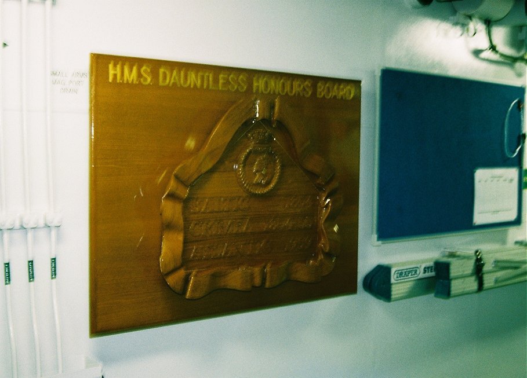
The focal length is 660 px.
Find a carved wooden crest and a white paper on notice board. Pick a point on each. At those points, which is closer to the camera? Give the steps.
Carved wooden crest: pixel (250, 206), depth ≈ 197.2 cm
White paper on notice board: pixel (495, 195), depth ≈ 257.1 cm
Depths: 197.2 < 257.1
Closer to the camera: carved wooden crest
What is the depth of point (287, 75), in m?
2.01
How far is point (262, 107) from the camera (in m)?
1.96
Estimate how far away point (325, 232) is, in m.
2.08
